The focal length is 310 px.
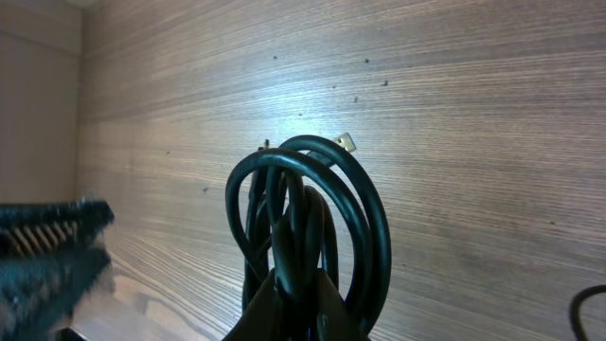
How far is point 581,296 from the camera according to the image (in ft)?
0.80

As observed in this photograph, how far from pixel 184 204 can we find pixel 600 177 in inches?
20.18

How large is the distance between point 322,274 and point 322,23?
0.36 m

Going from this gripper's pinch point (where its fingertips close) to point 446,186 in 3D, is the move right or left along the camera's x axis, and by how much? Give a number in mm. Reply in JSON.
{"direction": "right", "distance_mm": 142}

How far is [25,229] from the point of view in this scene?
0.555ft

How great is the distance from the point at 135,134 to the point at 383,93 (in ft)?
1.61

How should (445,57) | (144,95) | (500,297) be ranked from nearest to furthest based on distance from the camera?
(500,297) → (445,57) → (144,95)

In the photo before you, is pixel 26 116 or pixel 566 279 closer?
pixel 566 279

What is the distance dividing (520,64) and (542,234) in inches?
5.78

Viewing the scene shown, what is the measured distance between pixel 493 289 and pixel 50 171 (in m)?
0.87

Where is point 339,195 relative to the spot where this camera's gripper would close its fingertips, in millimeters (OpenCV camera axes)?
(13, -26, 5)

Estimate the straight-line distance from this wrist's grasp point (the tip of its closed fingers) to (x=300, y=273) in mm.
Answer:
12

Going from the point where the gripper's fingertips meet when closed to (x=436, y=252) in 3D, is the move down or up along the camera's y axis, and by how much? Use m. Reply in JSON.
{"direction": "down", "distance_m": 0.046}

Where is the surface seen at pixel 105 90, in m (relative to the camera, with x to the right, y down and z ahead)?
(-0.426, -0.174, 0.668)

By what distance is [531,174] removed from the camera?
260 millimetres

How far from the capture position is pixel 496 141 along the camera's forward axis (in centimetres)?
27.4

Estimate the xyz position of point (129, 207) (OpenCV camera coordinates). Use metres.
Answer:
(-0.341, 0.076, 0.610)

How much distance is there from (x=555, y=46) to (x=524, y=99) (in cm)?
4.7

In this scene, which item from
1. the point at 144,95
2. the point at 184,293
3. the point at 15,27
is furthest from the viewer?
the point at 15,27

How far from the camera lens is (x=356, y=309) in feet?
0.33

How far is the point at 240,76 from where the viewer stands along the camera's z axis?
447 millimetres

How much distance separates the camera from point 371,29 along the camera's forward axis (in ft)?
1.11

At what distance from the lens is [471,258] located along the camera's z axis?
0.28 meters

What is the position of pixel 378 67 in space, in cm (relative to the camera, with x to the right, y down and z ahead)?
(8.6, -11.2, 33.4)

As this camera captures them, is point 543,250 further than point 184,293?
No

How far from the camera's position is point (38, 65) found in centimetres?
67.3

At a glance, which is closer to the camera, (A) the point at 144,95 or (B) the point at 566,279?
(B) the point at 566,279
